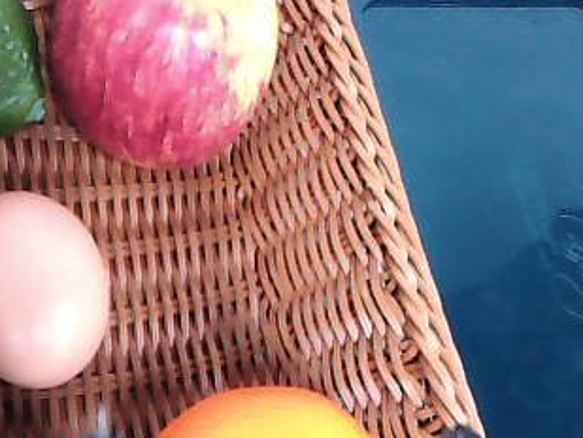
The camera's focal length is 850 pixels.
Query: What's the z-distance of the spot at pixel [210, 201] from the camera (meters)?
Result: 0.312
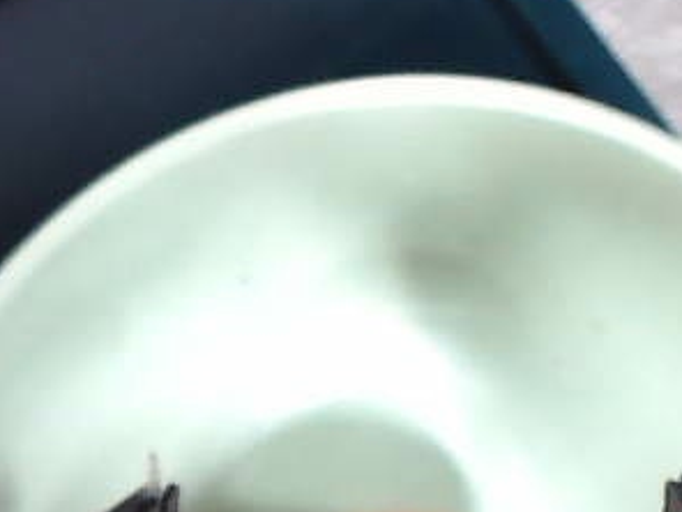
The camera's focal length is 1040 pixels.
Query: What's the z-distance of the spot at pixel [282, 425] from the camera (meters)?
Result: 0.188
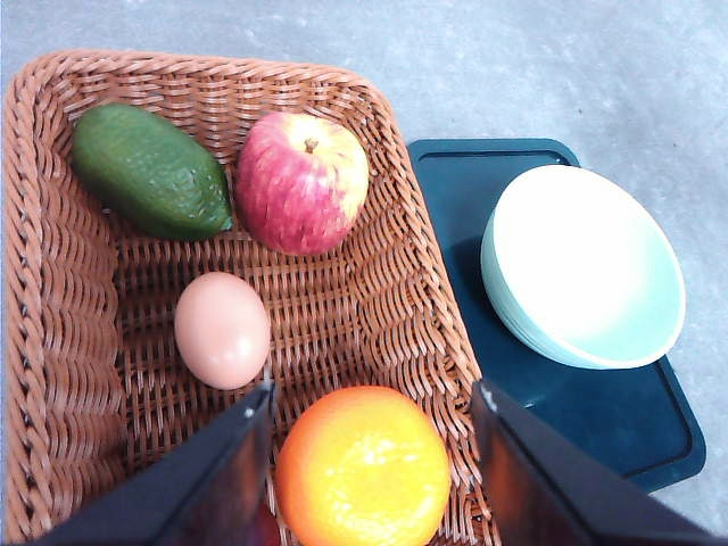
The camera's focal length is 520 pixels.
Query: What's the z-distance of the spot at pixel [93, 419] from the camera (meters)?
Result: 0.223
